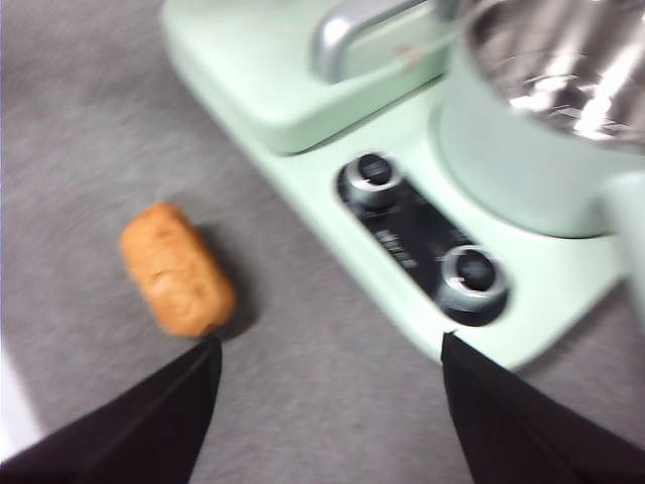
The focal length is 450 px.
The approach-axis offset between the TCP and the uncovered mint-green cylindrical steamer pot @ (542, 116) is 0.127 m.
In my own camera frame, to point at the uncovered mint-green cylindrical steamer pot @ (542, 116) I have to go up.
To bring the tool in line with the uncovered mint-green cylindrical steamer pot @ (542, 116), nudge it right.
